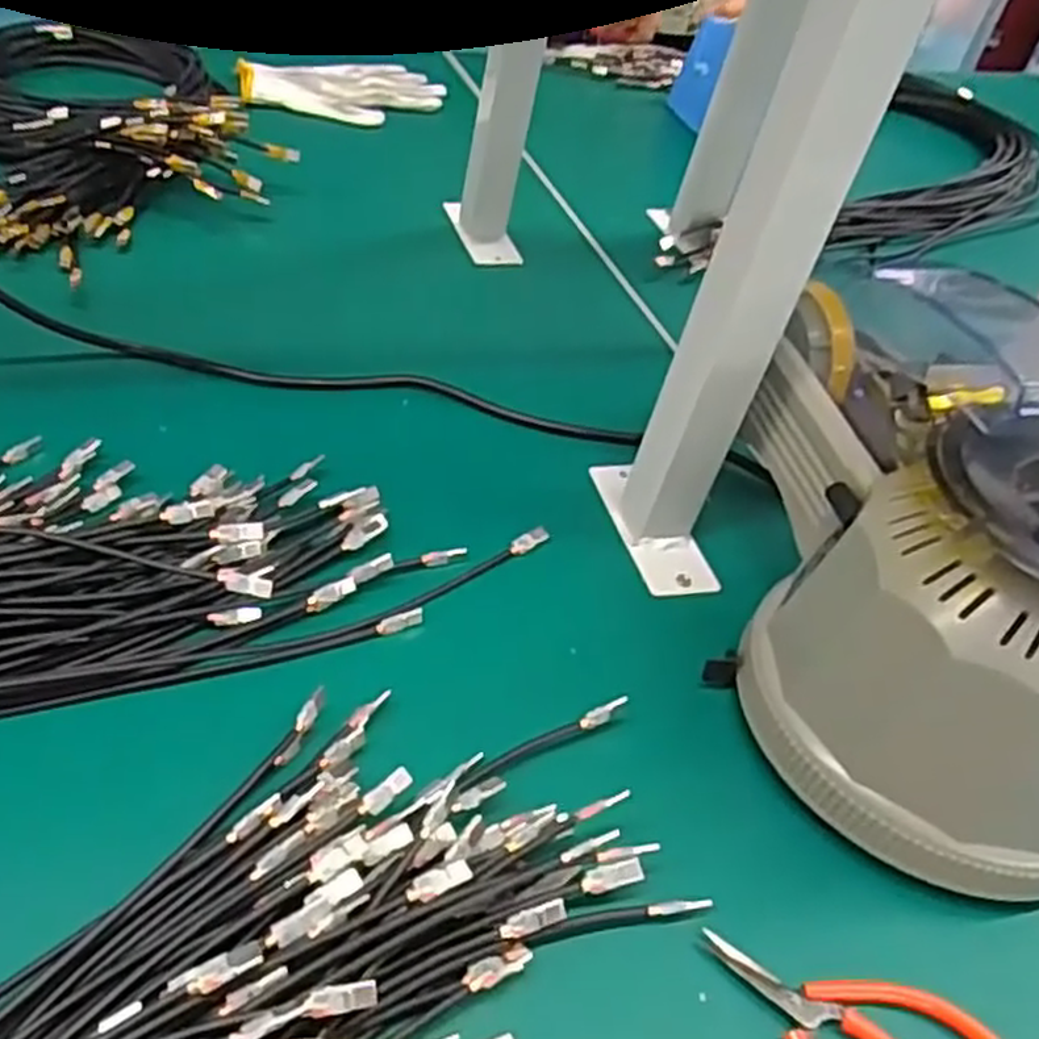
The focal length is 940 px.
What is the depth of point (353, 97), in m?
0.912
